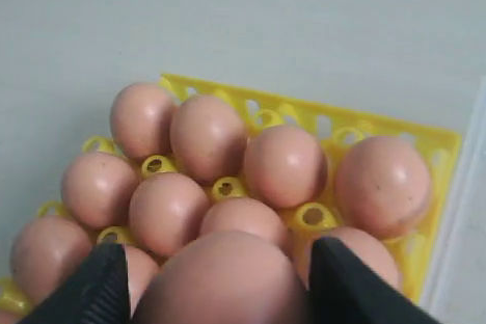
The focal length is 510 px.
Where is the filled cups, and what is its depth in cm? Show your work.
Location: (208, 137)
Opposite edges: (191, 96), (224, 175)
Apparent size = sqrt((224 - 191)^2 + (175 - 96)^2) = 86 px
Real size ≈ 4.4 cm
Distance = focal length * real size / apparent size = 510 * 4.4 / 86 = 26.1 cm
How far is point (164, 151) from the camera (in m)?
0.29
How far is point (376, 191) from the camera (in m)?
0.21
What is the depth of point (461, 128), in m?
0.29
